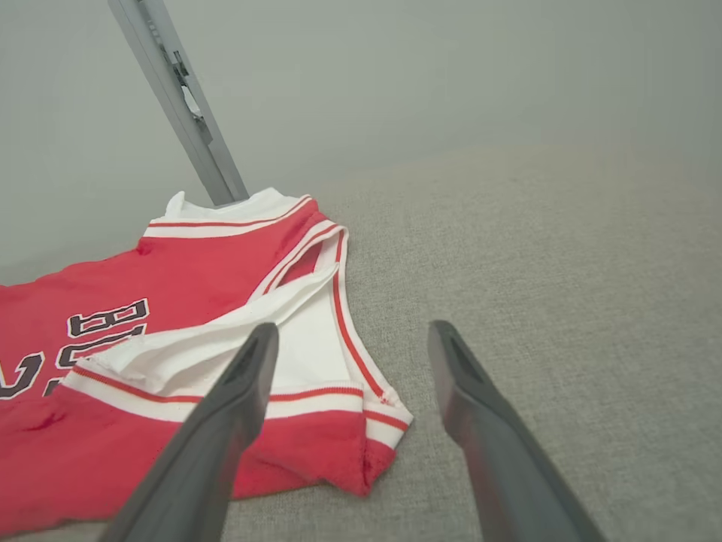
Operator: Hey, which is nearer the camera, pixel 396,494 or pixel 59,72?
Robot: Pixel 396,494.
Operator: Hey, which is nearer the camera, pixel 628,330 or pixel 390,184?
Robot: Pixel 628,330.
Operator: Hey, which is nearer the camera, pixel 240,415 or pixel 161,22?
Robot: Pixel 240,415.
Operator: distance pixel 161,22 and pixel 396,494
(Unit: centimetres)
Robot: ~66.3 cm.
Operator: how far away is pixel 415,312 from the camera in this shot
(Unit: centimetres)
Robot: ~20.1 cm.
